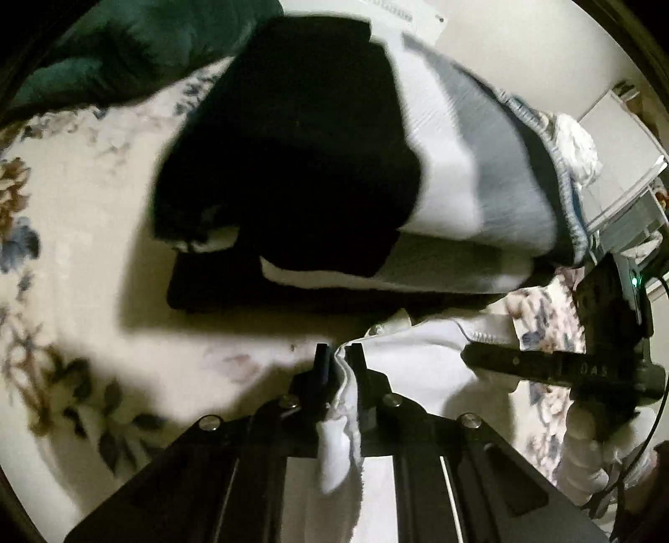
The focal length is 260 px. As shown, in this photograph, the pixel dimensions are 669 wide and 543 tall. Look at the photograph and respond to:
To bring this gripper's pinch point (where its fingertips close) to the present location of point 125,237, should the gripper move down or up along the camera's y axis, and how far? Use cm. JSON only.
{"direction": "up", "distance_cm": 6.8}

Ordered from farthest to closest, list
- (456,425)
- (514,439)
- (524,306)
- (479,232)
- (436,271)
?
(524,306) > (514,439) > (436,271) > (479,232) > (456,425)

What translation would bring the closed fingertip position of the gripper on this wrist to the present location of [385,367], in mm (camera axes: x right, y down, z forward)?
(33, 22, 29)

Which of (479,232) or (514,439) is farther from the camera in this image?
(514,439)

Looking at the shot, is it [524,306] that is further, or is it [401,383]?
[524,306]

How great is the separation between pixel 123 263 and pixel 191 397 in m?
0.102

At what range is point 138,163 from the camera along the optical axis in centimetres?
16.1

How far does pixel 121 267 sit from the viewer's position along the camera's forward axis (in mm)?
131

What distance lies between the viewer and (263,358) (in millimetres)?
157

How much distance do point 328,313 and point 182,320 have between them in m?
0.104

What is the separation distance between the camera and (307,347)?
0.173 metres

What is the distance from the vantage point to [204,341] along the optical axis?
0.144 metres

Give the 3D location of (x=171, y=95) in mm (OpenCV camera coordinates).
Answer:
(-210, -238, 210)

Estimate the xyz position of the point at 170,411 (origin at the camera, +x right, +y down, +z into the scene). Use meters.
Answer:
(-0.098, 0.077, 0.114)

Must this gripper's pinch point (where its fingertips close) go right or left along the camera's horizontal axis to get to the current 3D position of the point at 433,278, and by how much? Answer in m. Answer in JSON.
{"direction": "right", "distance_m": 0.054}

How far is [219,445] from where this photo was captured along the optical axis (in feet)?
0.183

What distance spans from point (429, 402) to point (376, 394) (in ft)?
0.329

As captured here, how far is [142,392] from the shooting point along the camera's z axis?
11.0cm

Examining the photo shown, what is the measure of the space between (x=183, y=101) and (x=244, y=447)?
35.4cm

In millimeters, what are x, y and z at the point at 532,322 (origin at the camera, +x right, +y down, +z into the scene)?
(317, 66, 319)

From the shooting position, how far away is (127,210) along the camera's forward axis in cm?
14.5

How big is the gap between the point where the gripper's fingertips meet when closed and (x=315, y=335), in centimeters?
5.1

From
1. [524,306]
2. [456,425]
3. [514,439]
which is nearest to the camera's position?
[456,425]

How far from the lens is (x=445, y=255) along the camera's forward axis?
121 millimetres

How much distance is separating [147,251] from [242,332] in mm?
92

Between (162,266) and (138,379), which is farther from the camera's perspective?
(162,266)

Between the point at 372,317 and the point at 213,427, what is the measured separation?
154 mm
